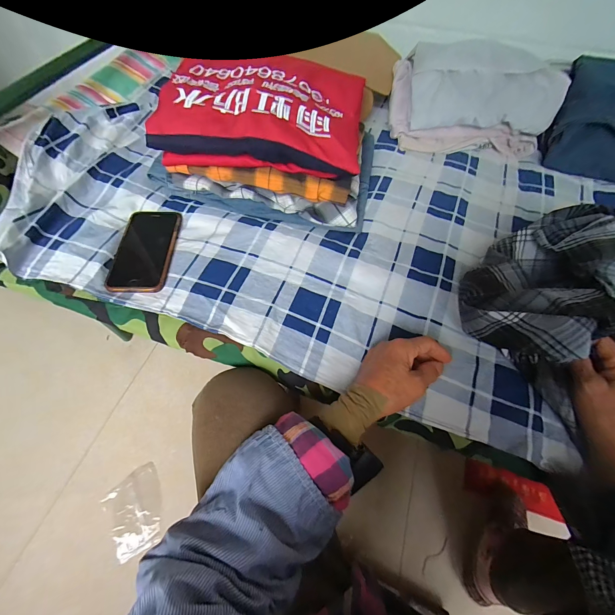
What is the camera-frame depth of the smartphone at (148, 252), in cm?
46.2
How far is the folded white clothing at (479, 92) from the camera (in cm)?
61.9
